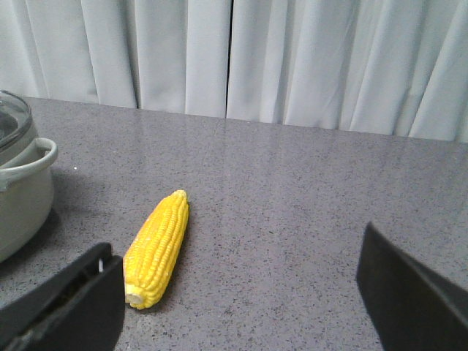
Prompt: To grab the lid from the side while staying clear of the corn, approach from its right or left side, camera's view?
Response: left

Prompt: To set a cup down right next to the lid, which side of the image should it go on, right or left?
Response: left

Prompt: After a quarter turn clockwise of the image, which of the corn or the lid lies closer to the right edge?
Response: the lid

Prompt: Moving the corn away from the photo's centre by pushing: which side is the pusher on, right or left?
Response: right

